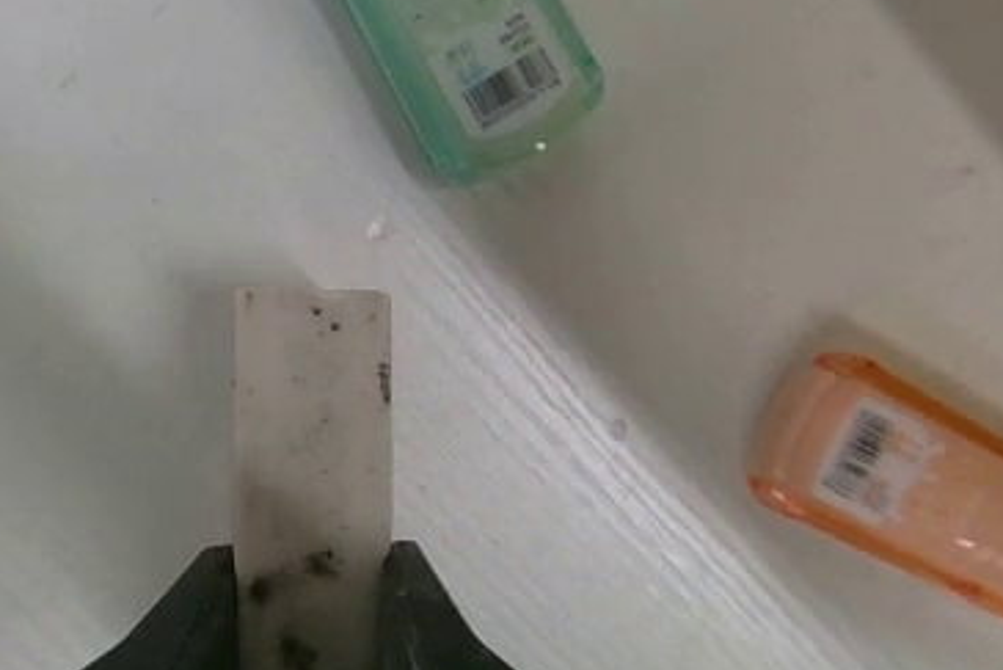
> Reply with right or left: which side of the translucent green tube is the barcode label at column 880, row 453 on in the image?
right
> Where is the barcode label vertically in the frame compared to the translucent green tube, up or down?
down
